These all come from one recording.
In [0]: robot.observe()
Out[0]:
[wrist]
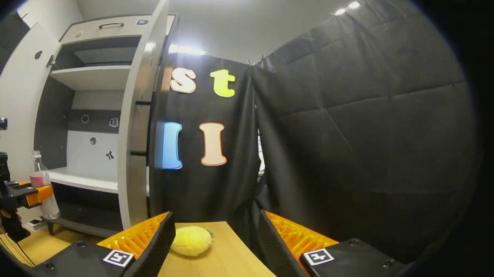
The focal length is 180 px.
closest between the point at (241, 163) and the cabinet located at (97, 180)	the cabinet located at (97, 180)
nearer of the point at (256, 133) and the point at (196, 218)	the point at (196, 218)
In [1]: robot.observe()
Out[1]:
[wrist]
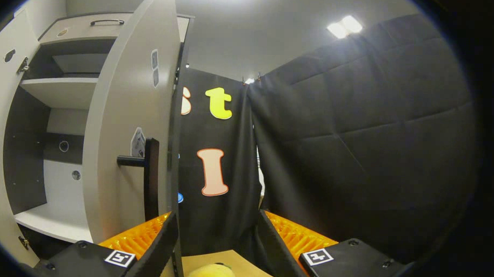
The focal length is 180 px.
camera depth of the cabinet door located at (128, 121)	147 mm
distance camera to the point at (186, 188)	818 mm
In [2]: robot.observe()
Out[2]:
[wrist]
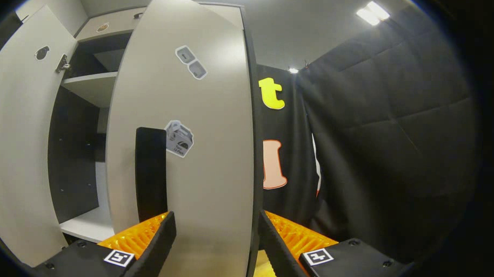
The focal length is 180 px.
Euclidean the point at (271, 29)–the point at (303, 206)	1643 mm
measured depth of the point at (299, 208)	936 mm
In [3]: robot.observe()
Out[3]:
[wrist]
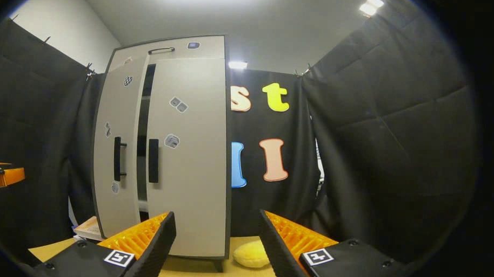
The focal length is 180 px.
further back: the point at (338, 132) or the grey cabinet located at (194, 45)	the point at (338, 132)
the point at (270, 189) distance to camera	1045 mm
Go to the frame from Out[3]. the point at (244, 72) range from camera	1252 mm
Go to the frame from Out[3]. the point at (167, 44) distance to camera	571 mm
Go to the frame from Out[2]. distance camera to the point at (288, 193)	941 mm
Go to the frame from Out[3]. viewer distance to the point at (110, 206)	421 mm
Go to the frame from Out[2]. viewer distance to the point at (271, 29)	1282 mm
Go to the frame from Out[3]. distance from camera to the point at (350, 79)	790 mm
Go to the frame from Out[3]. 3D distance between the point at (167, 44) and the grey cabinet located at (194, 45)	122 mm
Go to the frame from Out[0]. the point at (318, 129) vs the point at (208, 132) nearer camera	the point at (318, 129)
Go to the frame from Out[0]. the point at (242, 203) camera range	1069 mm
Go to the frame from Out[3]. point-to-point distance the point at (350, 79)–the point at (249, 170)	872 mm
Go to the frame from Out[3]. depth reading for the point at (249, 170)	1044 mm
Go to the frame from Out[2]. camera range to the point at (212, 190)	290 mm
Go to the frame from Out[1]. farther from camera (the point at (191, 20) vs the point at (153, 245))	the point at (191, 20)
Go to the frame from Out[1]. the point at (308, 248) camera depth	82 mm
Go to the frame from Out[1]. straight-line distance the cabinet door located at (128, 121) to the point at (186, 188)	766 mm
